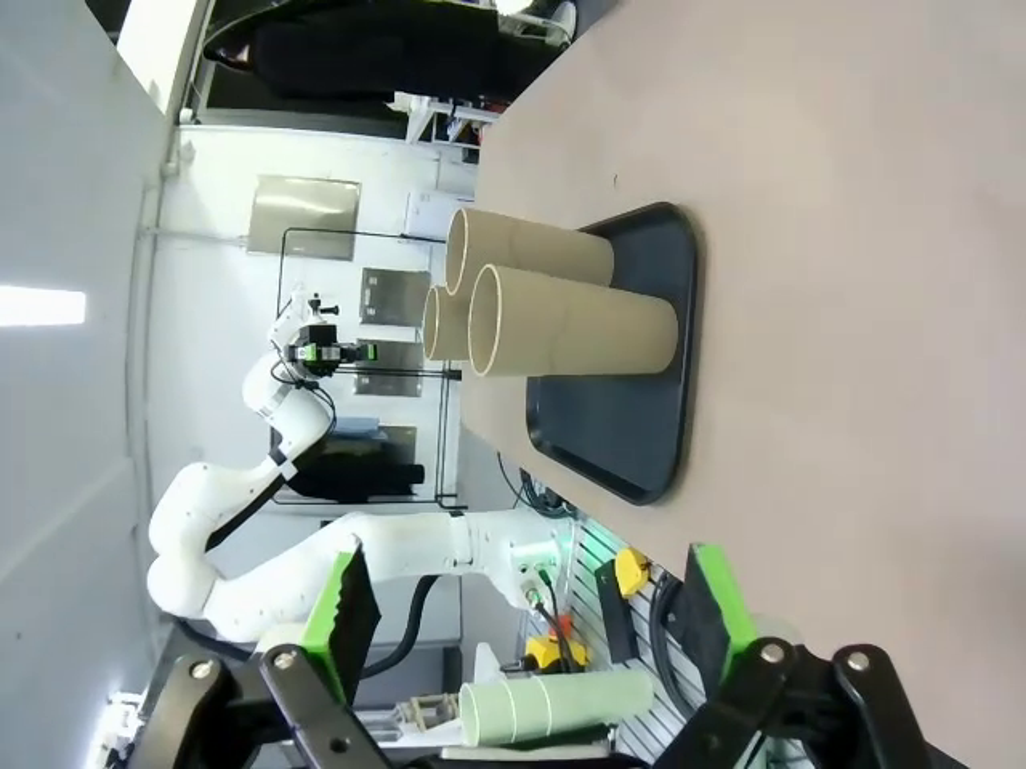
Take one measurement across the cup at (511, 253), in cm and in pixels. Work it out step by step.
True size ≈ 16.8 cm
Edges: (446, 253), (613, 253)
Size in the image = 613 − 446 = 167 px
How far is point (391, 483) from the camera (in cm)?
426.2
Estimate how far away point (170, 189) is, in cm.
357.6
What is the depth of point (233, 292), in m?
3.805
